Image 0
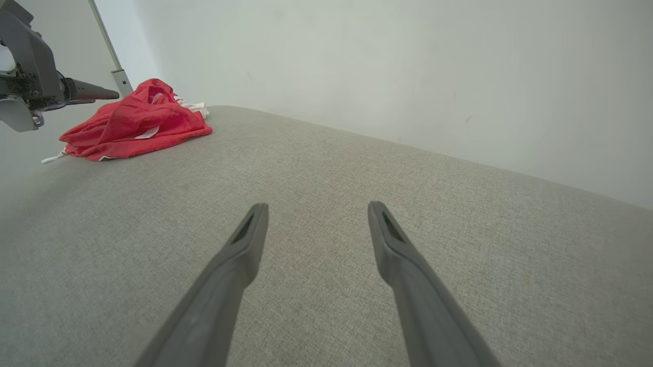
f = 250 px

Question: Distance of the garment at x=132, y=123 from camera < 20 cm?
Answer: no

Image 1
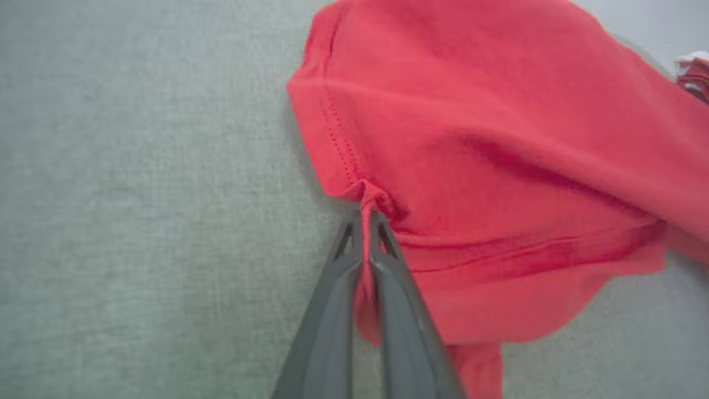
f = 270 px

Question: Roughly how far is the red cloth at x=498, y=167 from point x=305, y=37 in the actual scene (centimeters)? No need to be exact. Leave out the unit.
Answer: 15

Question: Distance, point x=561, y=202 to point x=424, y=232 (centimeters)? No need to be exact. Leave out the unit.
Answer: 6

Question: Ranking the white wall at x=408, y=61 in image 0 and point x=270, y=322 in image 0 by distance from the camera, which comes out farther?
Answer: white wall at x=408, y=61 in image 0

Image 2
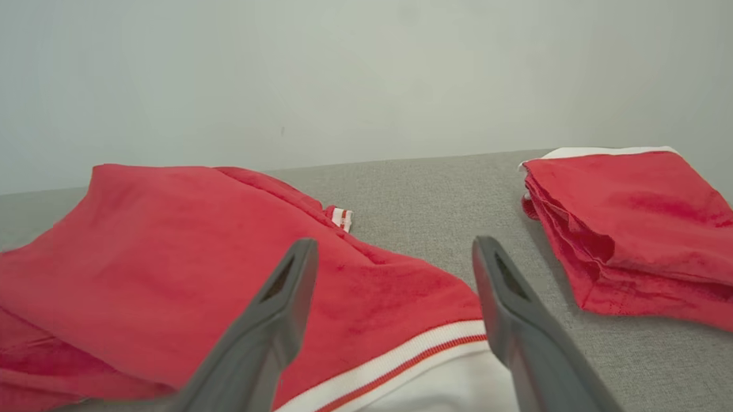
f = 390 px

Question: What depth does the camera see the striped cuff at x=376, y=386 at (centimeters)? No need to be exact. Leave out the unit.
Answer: 15

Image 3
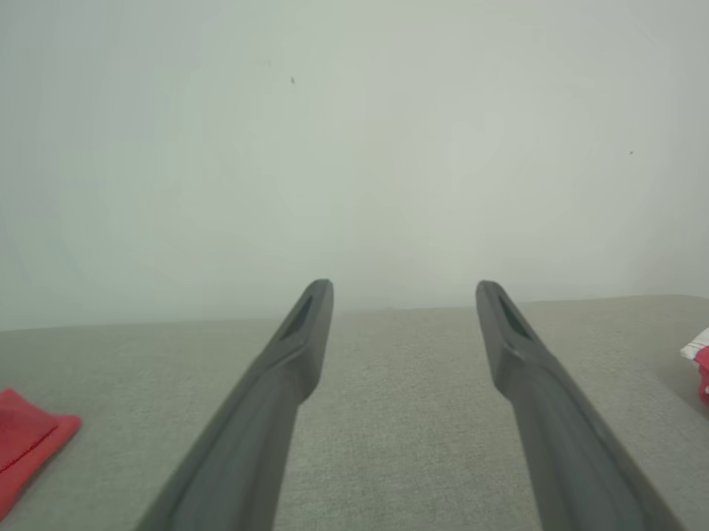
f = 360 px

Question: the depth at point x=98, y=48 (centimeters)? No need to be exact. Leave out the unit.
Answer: 42

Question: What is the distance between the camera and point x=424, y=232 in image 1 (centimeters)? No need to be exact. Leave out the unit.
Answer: 12

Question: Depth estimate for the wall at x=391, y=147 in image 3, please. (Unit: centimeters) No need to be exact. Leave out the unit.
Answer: 51

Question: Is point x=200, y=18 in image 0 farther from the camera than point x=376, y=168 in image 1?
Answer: yes

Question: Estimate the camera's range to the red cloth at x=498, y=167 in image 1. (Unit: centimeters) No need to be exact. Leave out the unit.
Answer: 12

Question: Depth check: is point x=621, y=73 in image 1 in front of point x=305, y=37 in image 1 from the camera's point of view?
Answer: yes

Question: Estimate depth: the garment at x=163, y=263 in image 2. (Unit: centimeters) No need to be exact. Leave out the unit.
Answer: 22

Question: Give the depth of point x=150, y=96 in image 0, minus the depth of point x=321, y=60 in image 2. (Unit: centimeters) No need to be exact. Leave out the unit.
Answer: -18

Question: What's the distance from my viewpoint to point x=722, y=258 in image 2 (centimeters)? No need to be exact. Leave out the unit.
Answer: 19

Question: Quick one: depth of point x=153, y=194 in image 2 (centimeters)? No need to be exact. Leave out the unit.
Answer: 28

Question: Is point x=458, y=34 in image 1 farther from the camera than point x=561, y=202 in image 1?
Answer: yes

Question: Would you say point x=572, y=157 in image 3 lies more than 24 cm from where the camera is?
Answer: yes

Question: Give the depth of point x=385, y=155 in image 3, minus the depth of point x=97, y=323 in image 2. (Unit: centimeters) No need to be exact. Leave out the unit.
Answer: 32

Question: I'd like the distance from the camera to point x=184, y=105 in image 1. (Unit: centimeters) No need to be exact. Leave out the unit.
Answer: 13

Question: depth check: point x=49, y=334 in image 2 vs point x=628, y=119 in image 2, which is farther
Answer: point x=628, y=119 in image 2

